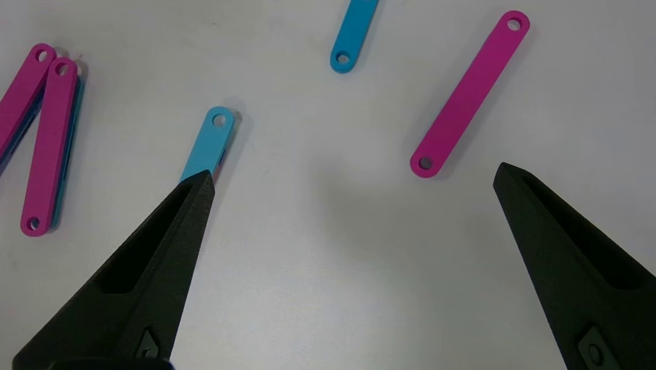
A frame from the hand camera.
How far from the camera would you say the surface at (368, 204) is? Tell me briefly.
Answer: The surface at (368, 204) sits 9.9 inches from the camera.
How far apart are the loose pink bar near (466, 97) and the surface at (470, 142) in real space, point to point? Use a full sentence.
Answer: The 3D distance between the loose pink bar near (466, 97) and the surface at (470, 142) comes to 1.2 inches.
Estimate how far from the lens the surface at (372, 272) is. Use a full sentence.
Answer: The image puts the surface at (372, 272) at a depth of 9.7 inches.
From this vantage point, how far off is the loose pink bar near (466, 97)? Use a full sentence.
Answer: Relative to the camera, the loose pink bar near (466, 97) sits at a depth of 9.7 inches.
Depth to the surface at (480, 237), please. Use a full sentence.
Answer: In this image, the depth of the surface at (480, 237) is roughly 9.6 inches.
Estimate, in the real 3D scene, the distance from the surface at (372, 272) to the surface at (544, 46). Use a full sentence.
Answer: The vector from the surface at (372, 272) to the surface at (544, 46) has a length of 7.7 inches.
